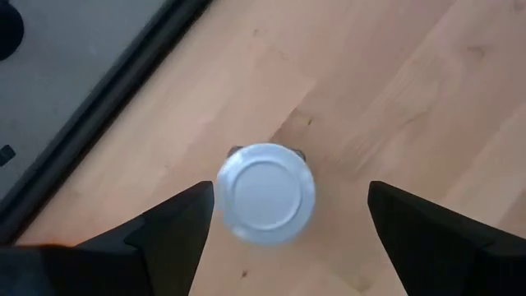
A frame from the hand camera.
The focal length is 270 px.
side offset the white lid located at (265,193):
left: 1 cm
